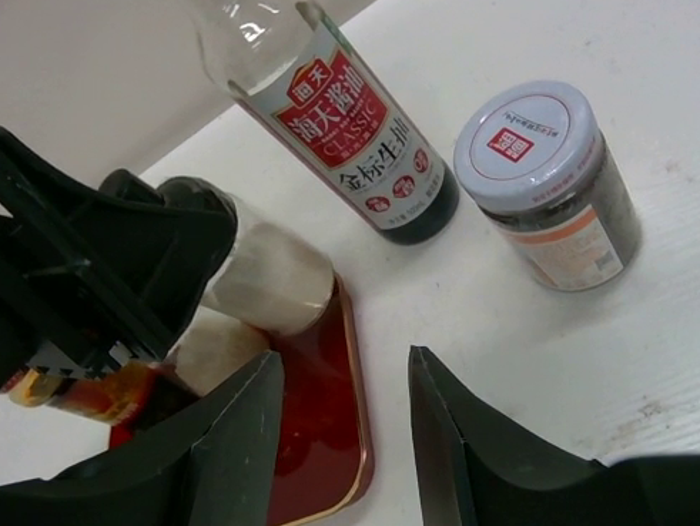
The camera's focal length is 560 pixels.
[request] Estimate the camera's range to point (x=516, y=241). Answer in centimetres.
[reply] About 26.4 cm.
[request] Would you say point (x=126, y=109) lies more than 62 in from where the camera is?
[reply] No
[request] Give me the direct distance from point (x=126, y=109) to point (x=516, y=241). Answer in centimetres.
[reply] roughly 56.2 cm
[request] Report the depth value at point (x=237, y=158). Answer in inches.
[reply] Approximately 22.8 in.
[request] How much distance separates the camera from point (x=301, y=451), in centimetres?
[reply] The camera is 34.6 cm from point (x=301, y=451).
